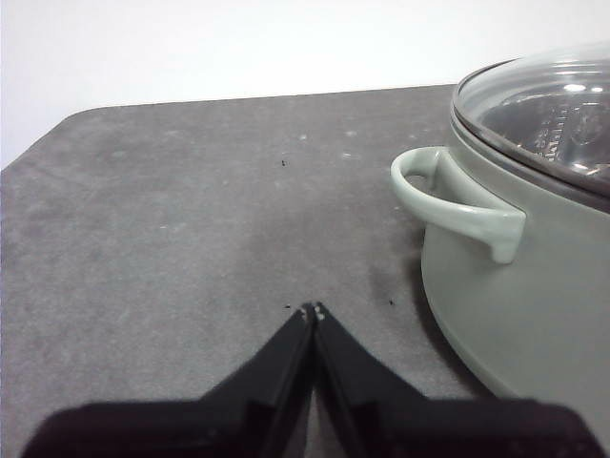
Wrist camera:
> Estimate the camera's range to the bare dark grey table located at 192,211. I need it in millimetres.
423 mm.
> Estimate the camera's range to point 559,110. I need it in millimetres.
286 mm.
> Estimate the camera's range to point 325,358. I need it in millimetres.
96 mm.
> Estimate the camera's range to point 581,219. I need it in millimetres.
156 mm.
